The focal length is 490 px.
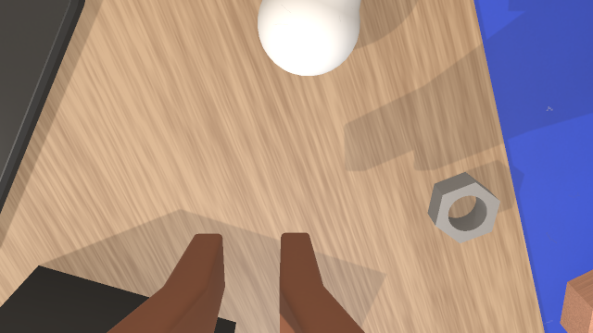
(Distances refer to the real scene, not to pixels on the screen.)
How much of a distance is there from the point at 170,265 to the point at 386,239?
0.08 metres

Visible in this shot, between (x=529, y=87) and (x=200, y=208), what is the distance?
11.7cm

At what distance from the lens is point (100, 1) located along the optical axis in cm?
14.8

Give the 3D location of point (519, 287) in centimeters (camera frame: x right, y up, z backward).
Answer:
(8.3, -4.5, -18.4)

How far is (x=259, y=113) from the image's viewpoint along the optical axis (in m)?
0.16

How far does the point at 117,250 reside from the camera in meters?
0.18

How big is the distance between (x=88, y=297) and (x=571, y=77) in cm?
17.8

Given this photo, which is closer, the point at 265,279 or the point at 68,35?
the point at 68,35

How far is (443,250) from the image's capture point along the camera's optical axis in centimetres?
17.8

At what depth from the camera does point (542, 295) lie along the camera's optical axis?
18.7 centimetres

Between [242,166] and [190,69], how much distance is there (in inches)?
1.40

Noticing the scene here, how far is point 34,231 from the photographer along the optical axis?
174 mm

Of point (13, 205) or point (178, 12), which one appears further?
point (13, 205)

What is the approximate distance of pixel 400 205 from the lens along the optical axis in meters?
0.17

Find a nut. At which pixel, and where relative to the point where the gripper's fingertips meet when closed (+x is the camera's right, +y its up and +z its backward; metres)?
(473, 219), offset (0.072, 0.007, -0.039)

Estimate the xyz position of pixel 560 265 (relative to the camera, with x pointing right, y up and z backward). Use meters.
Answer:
(0.098, -0.037, -0.183)

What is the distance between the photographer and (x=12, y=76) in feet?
0.48
